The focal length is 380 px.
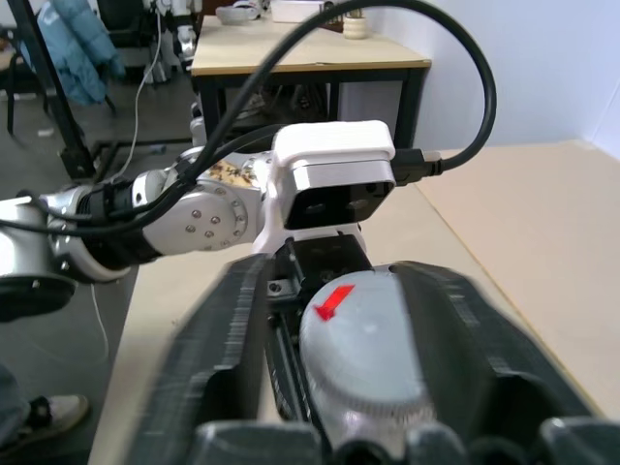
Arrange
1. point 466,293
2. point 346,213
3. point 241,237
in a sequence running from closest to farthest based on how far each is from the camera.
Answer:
point 466,293, point 346,213, point 241,237

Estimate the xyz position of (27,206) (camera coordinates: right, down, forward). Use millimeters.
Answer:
(-176, -17, 241)

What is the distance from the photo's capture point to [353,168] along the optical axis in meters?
0.144

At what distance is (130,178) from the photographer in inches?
9.25

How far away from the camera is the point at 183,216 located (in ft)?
0.747

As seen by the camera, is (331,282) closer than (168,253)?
Yes

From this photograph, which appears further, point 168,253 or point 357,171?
point 168,253

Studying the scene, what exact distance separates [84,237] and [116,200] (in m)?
0.031

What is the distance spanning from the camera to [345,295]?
124 millimetres

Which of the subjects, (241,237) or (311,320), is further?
(241,237)

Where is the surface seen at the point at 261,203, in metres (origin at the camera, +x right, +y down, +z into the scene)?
(-0.026, -0.017, 0.227)

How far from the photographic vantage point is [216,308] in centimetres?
6.8

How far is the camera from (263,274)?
0.082 metres

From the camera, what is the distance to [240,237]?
0.243 m

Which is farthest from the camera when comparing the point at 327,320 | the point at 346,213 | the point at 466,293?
the point at 346,213

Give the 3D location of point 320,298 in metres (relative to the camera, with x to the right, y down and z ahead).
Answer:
(0.005, 0.022, 0.128)

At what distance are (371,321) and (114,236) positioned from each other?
0.621ft

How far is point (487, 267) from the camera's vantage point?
0.445 meters

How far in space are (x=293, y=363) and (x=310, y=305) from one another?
0.076ft

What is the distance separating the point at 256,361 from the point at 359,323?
0.177ft

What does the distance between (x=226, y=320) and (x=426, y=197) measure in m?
0.543

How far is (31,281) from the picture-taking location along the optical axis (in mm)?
238

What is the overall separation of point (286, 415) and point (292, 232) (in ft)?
0.273
